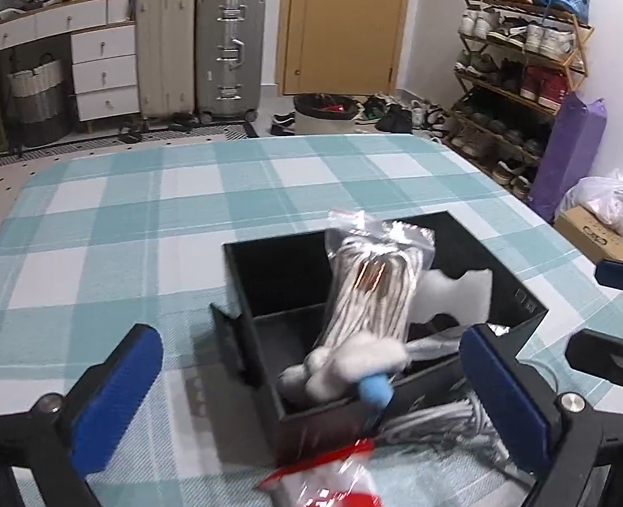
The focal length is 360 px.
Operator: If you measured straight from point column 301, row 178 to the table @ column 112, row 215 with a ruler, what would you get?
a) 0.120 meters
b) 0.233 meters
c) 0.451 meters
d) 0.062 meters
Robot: b
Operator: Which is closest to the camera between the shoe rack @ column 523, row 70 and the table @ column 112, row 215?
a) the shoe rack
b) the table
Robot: b
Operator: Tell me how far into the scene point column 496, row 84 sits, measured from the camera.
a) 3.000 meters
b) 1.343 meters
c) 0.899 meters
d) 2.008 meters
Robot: b
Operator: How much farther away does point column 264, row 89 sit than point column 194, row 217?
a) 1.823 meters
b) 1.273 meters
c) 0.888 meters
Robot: a
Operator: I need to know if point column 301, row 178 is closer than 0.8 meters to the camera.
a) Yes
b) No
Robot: a
